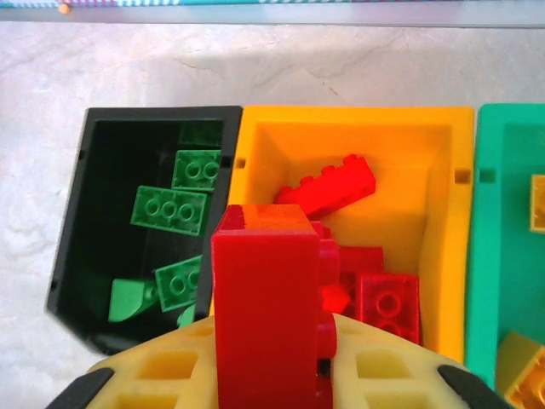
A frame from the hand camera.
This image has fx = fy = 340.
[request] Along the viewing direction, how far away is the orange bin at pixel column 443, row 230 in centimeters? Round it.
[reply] 16
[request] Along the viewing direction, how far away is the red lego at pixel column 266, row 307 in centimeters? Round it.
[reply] 6
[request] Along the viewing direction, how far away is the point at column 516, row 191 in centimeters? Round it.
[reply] 21
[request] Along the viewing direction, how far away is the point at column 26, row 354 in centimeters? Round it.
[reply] 32
